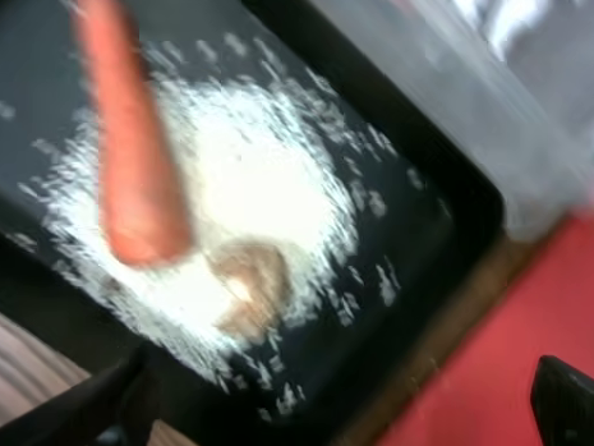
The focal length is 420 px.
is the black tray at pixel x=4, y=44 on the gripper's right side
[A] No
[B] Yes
A

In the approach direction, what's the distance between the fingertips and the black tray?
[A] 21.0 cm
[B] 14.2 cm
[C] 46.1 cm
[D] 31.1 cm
B

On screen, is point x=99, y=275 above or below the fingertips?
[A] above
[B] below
A

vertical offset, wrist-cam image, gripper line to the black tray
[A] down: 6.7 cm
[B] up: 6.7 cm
B

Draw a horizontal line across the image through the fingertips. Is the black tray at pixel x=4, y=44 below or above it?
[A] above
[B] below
A

